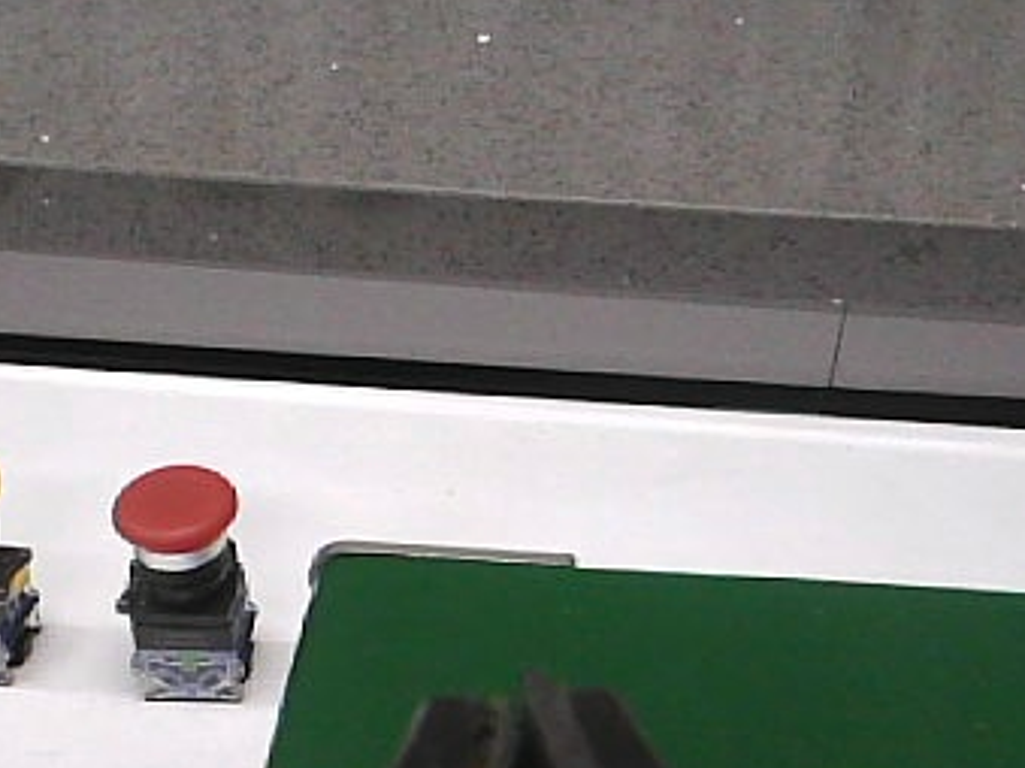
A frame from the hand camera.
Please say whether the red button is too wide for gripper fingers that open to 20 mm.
Yes
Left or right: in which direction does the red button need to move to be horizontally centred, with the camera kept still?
Right
